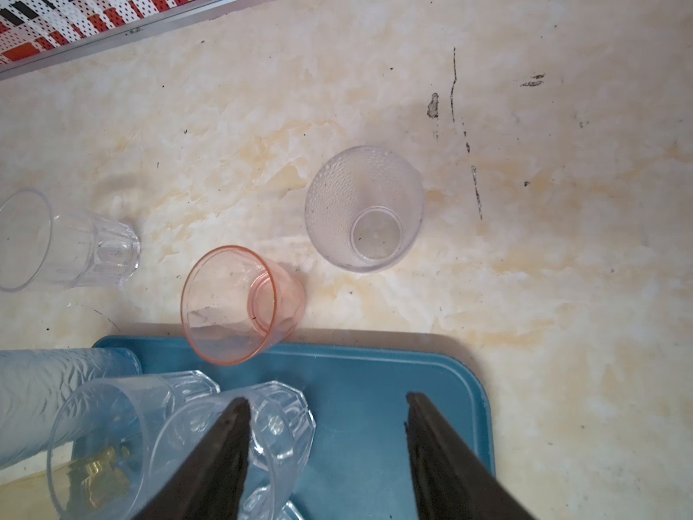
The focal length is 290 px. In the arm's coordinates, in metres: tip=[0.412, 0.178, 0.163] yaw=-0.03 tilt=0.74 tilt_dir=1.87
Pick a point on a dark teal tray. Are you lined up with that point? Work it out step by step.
Dark teal tray: at (355, 383)
Where the gripper would land, going straight down: (378, 368)
Offset right in the picture: about -0.019 m
Offset up in the picture: about -0.012 m
Picture right, in the arm's axes = (cos(yaw), sin(yaw)) = (cos(-0.03), sin(-0.03)) = (1.000, -0.030)
Picture up, in the arm's axes = (-sin(yaw), cos(yaw)) = (0.030, 1.000)
Move = offset right * picture right + offset up * picture up = -0.019 * (1.000, -0.030) + (-0.012) * (0.030, 1.000) = (-0.019, -0.011) m
New position = tip + move = (0.412, 0.178) + (-0.019, -0.011) = (0.393, 0.167) m
Length of the move = sqrt((-0.019)^2 + (-0.011)^2) = 0.022 m
Lined up (within 0.02 m)? 0.022 >= 0.02, so no
